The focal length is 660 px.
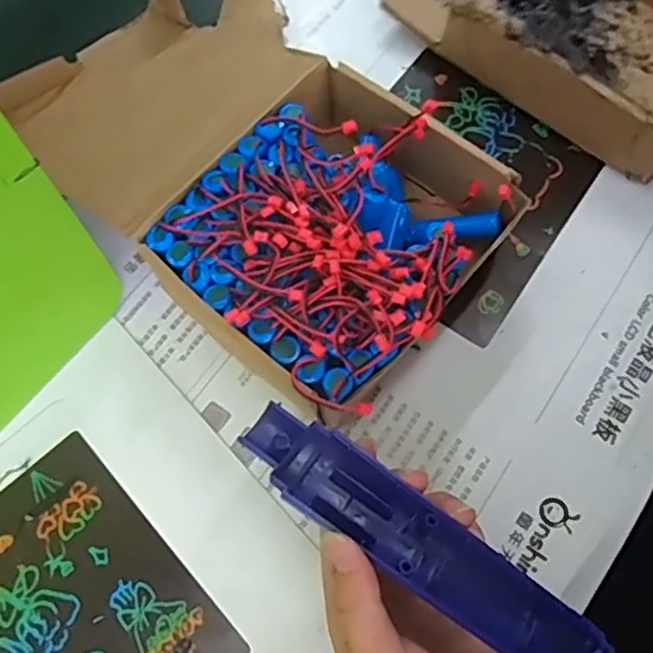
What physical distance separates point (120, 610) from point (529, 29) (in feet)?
1.26

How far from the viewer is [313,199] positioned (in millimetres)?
350

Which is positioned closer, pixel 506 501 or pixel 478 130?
pixel 506 501

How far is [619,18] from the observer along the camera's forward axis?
1.514 feet

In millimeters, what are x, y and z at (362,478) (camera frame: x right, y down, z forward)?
(16, 66, 291)

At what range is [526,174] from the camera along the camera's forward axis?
422 mm

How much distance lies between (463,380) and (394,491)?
100 millimetres

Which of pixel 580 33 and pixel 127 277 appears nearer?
pixel 127 277

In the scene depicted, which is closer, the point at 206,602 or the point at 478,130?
the point at 206,602

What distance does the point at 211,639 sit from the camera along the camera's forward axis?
0.32m

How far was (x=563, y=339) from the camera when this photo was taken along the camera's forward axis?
0.37 meters

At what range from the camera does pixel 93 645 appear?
0.32 m

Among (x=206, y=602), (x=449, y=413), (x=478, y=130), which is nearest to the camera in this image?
(x=206, y=602)

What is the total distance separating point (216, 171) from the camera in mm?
358

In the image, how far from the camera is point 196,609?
322mm

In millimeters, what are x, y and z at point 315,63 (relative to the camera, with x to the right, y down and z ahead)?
(-7, -154, 389)

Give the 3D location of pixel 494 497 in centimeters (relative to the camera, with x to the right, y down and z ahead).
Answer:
(8.6, 8.8, 34.5)

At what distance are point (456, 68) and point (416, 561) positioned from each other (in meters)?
0.32

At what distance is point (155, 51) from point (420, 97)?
18.0cm

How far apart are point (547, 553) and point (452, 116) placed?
0.27 m

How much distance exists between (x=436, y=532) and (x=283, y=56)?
0.949 feet

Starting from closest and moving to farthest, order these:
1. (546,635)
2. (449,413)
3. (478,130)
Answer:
(546,635), (449,413), (478,130)

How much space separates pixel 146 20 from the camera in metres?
0.46
